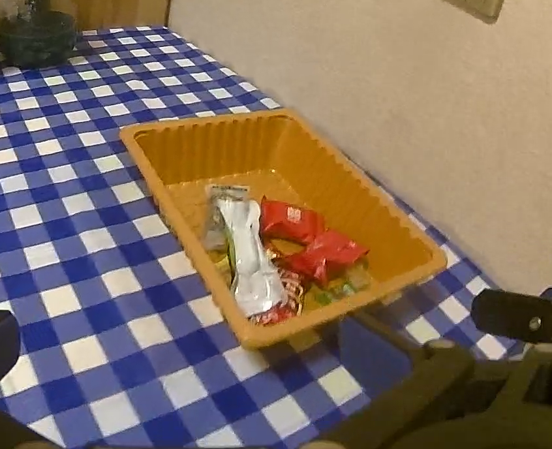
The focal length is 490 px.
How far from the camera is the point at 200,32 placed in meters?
0.799

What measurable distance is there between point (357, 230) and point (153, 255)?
0.201 m

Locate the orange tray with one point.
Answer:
[375,202]

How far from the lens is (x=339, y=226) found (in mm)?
502

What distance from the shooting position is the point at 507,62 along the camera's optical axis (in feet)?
1.425

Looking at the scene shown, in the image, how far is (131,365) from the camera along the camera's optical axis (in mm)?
337

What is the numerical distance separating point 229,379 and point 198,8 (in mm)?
668

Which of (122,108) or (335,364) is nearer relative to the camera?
(335,364)

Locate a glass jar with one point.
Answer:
(38, 8)

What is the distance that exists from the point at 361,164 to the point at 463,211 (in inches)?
6.15

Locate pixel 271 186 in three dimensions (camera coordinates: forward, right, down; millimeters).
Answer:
(546, -5, -42)

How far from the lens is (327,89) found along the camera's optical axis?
0.631m

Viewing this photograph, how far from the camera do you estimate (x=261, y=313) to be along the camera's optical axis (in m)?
0.384

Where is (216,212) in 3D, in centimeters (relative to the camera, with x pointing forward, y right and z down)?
(45.1, -5.5, -1.1)

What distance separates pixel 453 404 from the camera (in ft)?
0.275

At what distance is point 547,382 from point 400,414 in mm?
39

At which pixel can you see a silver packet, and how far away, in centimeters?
(249, 249), 41.1 centimeters

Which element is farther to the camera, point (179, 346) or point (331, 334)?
point (331, 334)

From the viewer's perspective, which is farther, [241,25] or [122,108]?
[241,25]

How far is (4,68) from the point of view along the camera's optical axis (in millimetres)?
618
